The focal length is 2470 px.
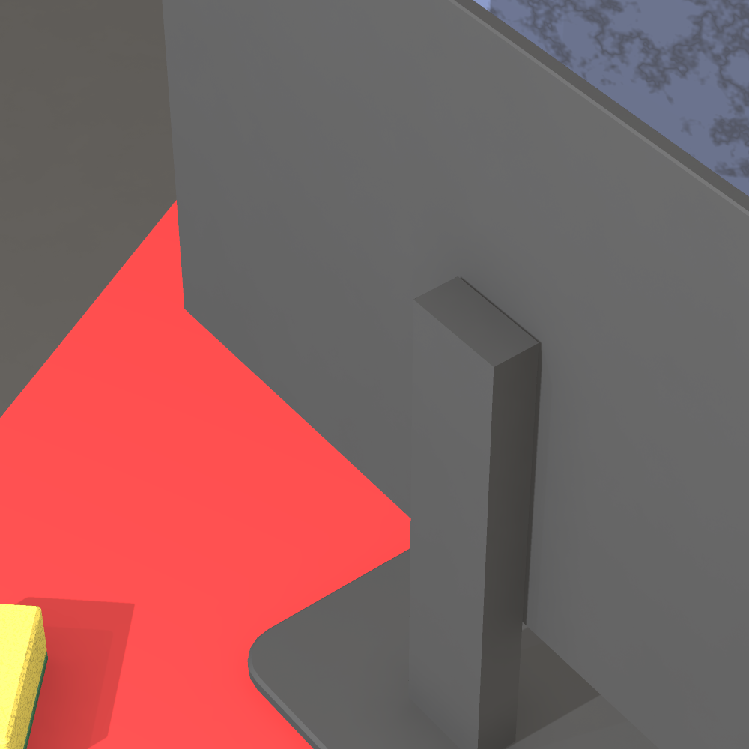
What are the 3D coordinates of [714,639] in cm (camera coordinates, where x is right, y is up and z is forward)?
(14.4, -11.2, 104.4)

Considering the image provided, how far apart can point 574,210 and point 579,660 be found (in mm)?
256

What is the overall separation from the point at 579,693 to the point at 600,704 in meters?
0.01

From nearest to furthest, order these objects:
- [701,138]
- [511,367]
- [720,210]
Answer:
1. [720,210]
2. [511,367]
3. [701,138]

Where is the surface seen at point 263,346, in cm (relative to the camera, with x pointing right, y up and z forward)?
(-5.8, 1.5, 128.4)

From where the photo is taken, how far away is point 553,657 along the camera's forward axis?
1.28 meters

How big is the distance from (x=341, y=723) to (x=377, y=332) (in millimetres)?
210

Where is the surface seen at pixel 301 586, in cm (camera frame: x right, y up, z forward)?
(-3.9, -11.4, 132.8)

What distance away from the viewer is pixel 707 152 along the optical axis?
140.2cm

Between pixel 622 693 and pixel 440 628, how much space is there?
0.11 m

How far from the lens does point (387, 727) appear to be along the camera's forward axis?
124.4 cm

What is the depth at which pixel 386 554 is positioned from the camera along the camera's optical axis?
52.95 inches

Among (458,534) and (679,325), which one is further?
(458,534)

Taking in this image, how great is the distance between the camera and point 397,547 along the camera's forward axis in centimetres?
134.9

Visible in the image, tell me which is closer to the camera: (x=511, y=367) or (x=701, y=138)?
(x=511, y=367)

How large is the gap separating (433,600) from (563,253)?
9.52 inches

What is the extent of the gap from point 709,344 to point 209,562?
1.507 ft

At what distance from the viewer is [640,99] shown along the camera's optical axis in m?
1.40

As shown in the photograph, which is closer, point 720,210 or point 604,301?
point 720,210

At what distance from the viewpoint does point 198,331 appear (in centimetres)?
147.8

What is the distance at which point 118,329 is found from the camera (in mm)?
1480

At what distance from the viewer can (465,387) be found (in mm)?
1071

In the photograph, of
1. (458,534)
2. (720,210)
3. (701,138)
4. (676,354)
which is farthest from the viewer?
(701,138)
